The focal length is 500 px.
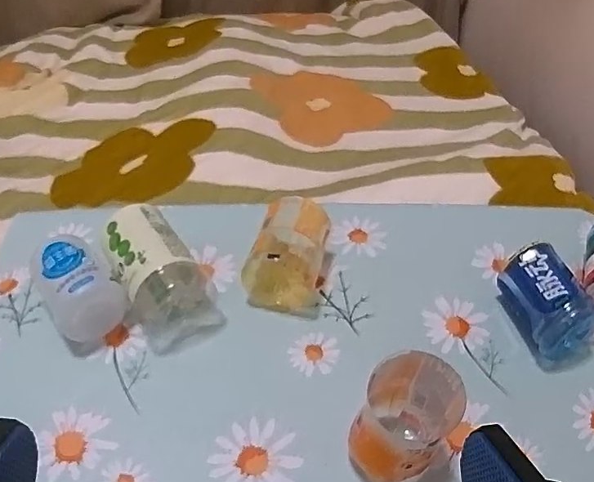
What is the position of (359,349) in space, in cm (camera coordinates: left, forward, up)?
(-5.1, 39.8, -8.6)

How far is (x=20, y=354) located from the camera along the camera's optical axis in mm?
369

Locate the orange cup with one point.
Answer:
(407, 431)

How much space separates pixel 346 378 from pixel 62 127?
87.1cm

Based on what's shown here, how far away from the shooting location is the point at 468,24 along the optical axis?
148.2cm

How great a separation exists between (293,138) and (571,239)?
561 millimetres

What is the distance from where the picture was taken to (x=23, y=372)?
0.357 meters

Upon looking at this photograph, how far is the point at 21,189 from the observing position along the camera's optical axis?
81.6 cm

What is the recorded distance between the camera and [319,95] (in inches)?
41.52

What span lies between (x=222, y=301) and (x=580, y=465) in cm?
33.1

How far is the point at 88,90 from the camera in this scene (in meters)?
1.081

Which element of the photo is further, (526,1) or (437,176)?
(526,1)

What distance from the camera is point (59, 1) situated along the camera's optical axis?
4.357ft

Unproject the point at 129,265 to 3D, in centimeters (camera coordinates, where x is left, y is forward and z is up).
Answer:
(13.0, 37.7, -1.8)

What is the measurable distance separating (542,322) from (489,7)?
1.296 metres

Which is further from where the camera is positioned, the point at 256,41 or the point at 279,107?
the point at 256,41

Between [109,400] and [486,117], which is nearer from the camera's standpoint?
[109,400]

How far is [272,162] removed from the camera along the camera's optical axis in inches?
33.68
